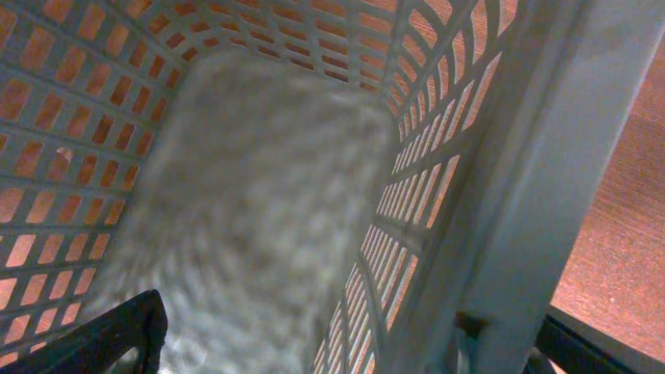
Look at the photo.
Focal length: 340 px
1. Which object has the greater depth, the surface at (89,225) or the surface at (648,278)?
The surface at (648,278).
2. Which object has the greater depth, the surface at (76,293) or the surface at (603,221)?
The surface at (603,221).
3. What is the Euclidean distance between the surface at (237,111) and the surface at (603,221), in centimetres? Roughly is fine.
37cm.
4. What depth does the camera see the surface at (231,35) at, in centimetres? Roughly is fine.
29cm.
5. Tell me the distance between the surface at (89,225) and the surface at (76,293). Answer in centimetres. Roughly is fine.
6cm.
